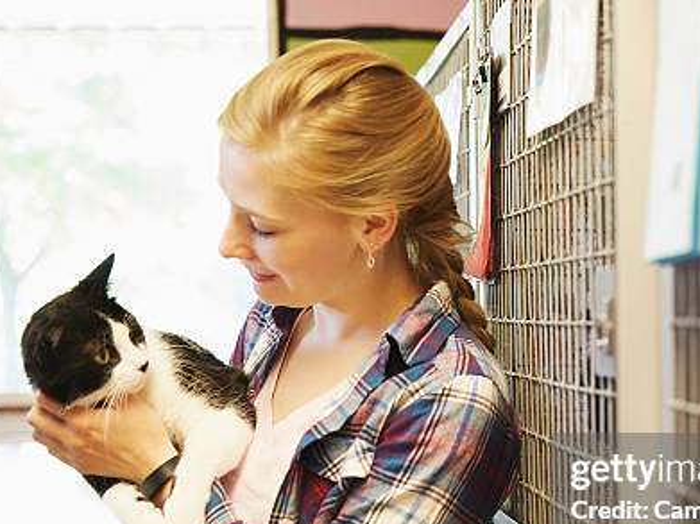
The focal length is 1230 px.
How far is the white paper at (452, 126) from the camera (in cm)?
182.7
